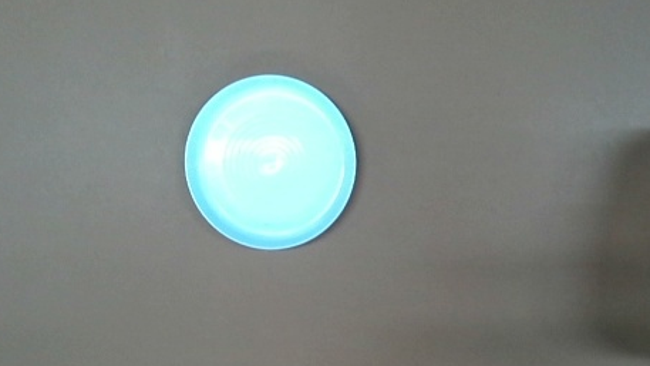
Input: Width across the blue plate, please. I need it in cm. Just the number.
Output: 18.6
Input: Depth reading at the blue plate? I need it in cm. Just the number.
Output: 60.5
